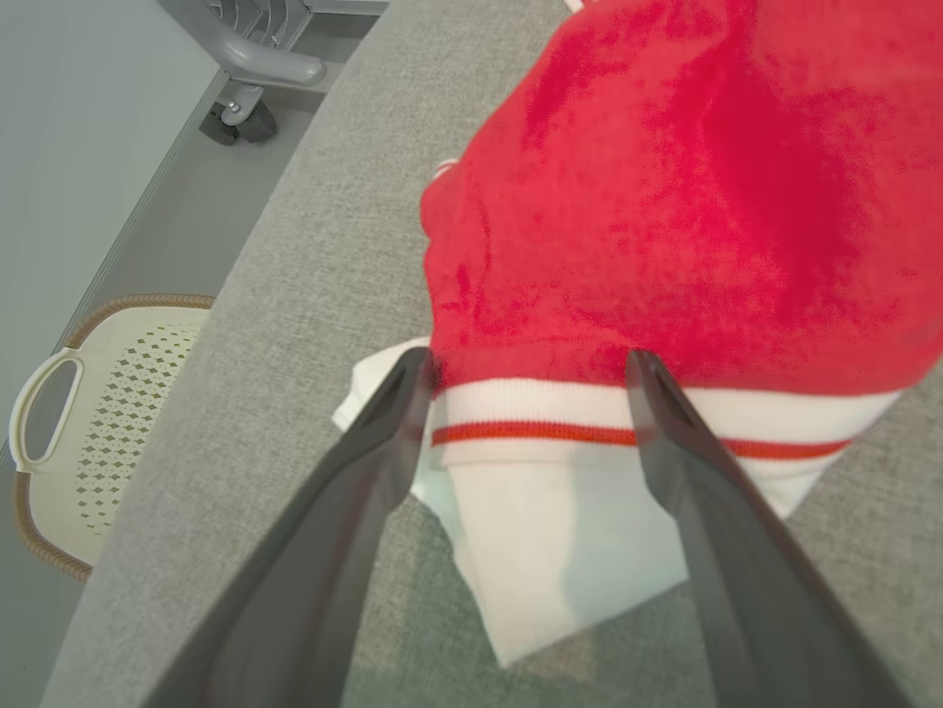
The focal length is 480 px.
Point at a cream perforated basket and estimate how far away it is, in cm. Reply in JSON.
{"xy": [123, 393], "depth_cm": 49.5}
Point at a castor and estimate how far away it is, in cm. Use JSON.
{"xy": [240, 118], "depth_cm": 64.3}
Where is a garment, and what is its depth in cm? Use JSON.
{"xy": [722, 197], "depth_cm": 10.0}
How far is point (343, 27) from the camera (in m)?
0.68
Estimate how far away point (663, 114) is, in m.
0.11
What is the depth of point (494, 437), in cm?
10.1
